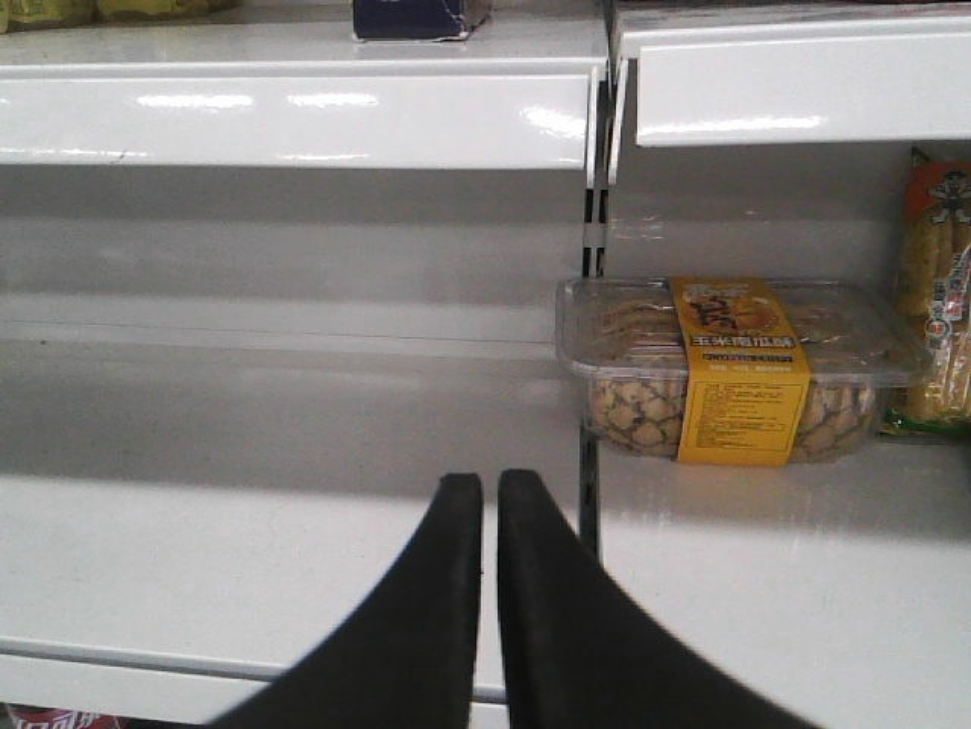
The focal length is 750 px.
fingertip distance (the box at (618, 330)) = 42.0 cm
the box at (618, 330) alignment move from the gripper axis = right by 9.9 cm, down by 11.1 cm
